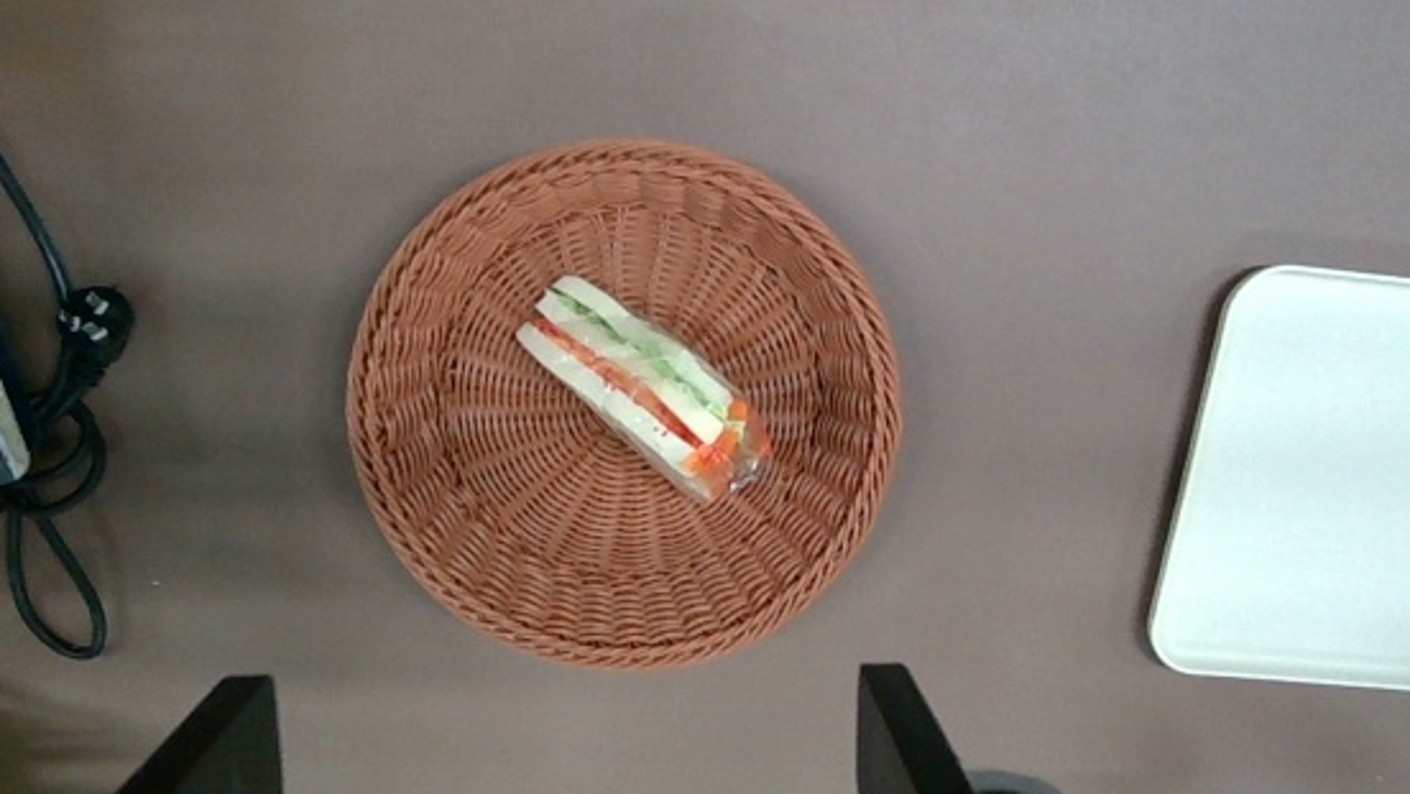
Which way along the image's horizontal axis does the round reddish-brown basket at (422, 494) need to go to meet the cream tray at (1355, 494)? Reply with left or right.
right
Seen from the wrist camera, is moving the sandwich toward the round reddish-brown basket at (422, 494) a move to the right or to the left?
left
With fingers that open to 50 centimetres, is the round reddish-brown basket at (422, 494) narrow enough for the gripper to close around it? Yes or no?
yes
